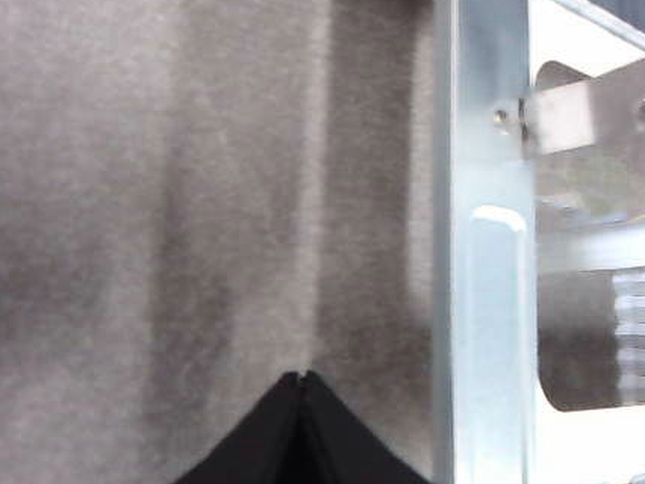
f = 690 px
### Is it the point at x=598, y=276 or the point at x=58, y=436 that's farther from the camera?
point at x=598, y=276

